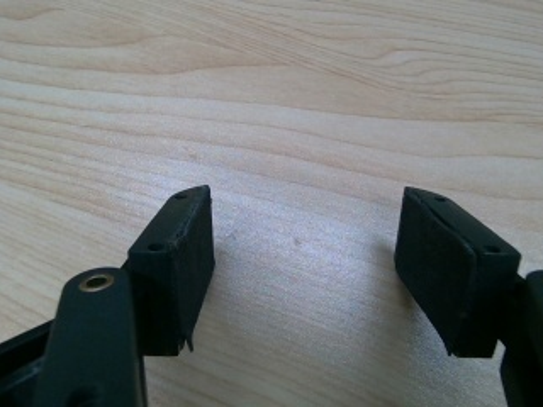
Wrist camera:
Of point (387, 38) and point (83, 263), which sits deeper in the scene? point (387, 38)
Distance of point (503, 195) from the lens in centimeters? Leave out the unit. 11.7
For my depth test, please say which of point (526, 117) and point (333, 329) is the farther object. point (526, 117)
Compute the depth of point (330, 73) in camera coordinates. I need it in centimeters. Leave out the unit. 14.5
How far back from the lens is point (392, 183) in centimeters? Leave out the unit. 12.0
